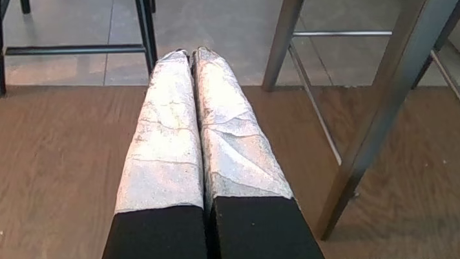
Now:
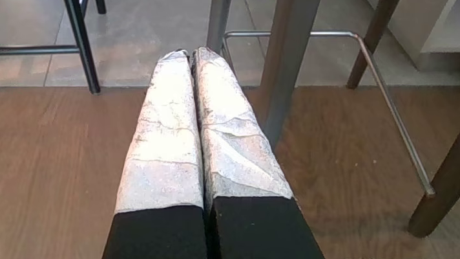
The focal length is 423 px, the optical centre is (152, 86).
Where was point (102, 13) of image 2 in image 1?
[153, 11]
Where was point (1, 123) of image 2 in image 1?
[66, 122]
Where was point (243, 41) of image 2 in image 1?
[296, 40]
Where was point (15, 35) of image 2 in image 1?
[67, 33]
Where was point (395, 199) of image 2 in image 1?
out of view
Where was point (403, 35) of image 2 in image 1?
out of view
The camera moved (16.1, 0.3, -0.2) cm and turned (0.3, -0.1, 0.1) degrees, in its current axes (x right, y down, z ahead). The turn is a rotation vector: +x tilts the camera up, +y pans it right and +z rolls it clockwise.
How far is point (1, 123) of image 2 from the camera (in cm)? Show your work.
Match in image 1: (66, 122)
Lens distortion: small
Corrected for the turn = (66, 122) rotated by (-0.3, 0.1, -0.1) degrees = (67, 124)
Shift in x = 67 - 1 = 66 px
Pixels from centre = 67 - 152 = -85 px
Depth = (focal length * move right - pixels from centre * move ahead) / shift = (423 * 16.1 - (-85) * (-0.2)) / 66 = (6810.3 - 17) / 66 = 6793.3 / 66 = 102.9 cm
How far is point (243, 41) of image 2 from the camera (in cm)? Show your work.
Match in image 1: (296, 40)
Lens distortion: small
Corrected for the turn = (296, 40) rotated by (-0.3, 0.1, -0.1) degrees = (297, 42)
Shift in x = 297 - 243 = 54 px
Pixels from centre = 297 - 152 = 145 px
Depth = (focal length * move right - pixels from centre * move ahead) / shift = (423 * 16.1 - 145 * (-0.2)) / 54 = (6810.3 - (-29)) / 54 = 6839.3 / 54 = 126.7 cm
